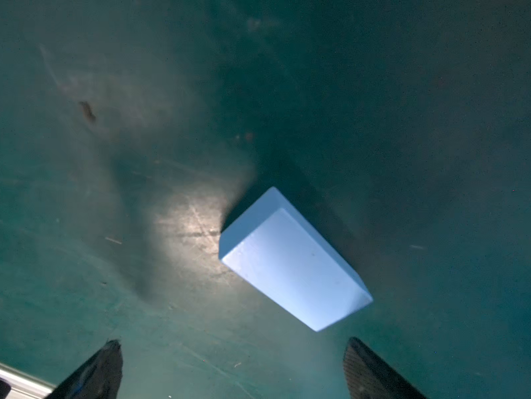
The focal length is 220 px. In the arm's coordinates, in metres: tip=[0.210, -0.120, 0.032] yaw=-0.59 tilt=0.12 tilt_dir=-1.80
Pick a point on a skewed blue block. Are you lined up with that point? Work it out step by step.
Skewed blue block: pixel (294, 259)
Where the gripper would land: (232, 293)
Error right in the image ≈ 0.022 m
Error up in the image ≈ 0.036 m
Image right, in the arm's axes = (cos(yaw), sin(yaw)) = (cos(-0.59), sin(-0.59)) = (0.831, -0.556)
Image up, in the arm's axes = (-sin(yaw), cos(yaw)) = (0.556, 0.831)
Move = error right * image right + error up * image up = 0.022 * (0.831, -0.556) + 0.036 * (0.556, 0.831) = (0.038, 0.018) m
New position = tip + move = (0.210, -0.120) + (0.038, 0.018) = (0.248, -0.102) m
Length of the move = sqrt(0.038^2 + 0.018^2) = 0.042 m
Lined up (within 0.02 m)? 0.042 >= 0.02, so no
